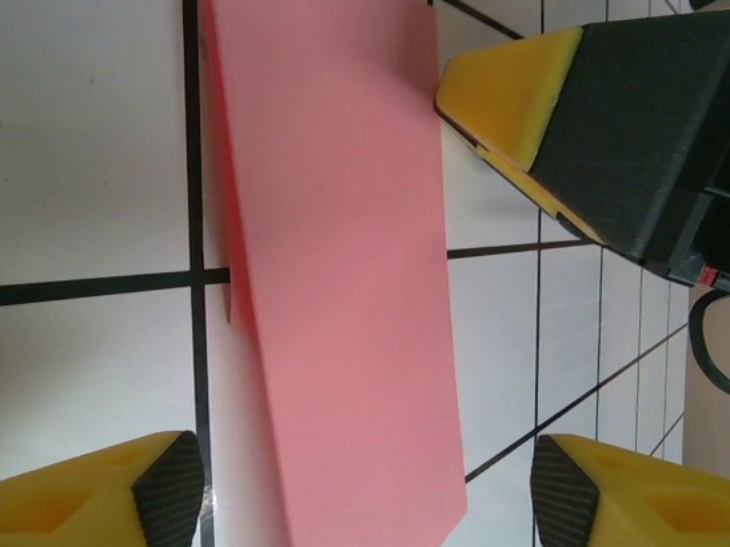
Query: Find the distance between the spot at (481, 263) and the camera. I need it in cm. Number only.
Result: 23.3
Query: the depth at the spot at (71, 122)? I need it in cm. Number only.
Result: 10.6
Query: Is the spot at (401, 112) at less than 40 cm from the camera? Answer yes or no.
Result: yes
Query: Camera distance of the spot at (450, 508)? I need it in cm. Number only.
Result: 22.2
